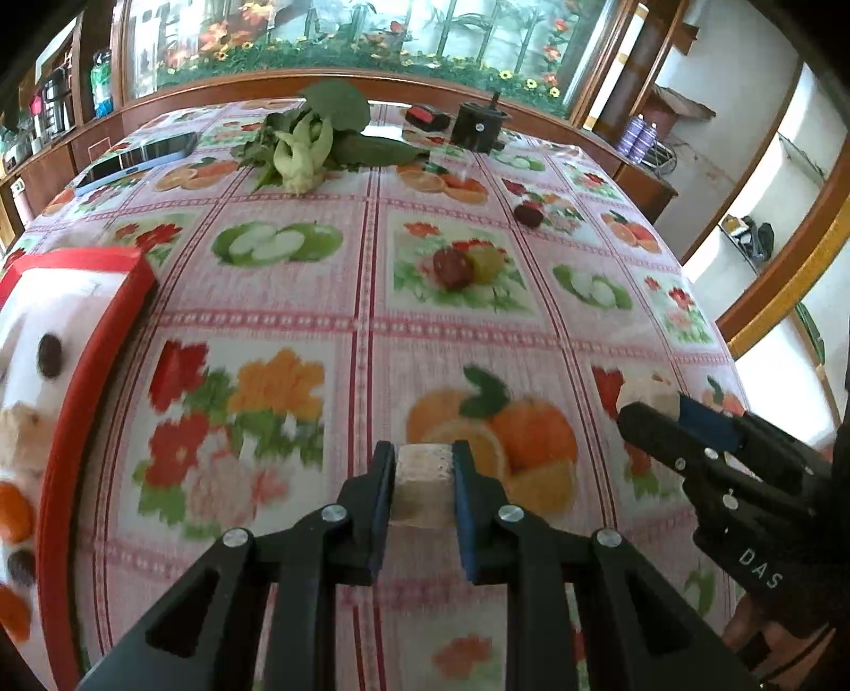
**Rebuilding this photo as paper cutout layers, should the black cylinder located at (x=481, y=128) be placed behind the pale banana chunk?**
yes

**If you scatter-plot the objects' pixel coordinates on matplotlib's default y-up axes without inverting them, which of the green grape located at (x=486, y=262) or the pale banana chunk is plotted higher?**
the pale banana chunk

